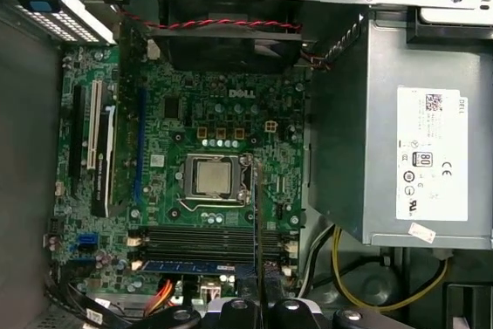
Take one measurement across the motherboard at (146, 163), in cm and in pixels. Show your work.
Actual size ≈ 24.9 cm
Edges: (58, 155), (307, 179)
Size in pixels = √((307 − 58)² + (179 − 155)²) = 250 px
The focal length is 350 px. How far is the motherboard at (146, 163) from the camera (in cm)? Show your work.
Distance = focal length × actual size ÷ size in pixels = 350 × 24.9 ÷ 250 = 34.9 cm
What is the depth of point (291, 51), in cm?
24.6
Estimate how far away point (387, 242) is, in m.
0.200
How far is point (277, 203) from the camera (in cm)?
34.1
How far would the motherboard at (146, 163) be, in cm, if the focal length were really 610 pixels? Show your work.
Distance = focal length × actual size ÷ size in pixels = 610 × 24.9 ÷ 250 = 60.8 cm
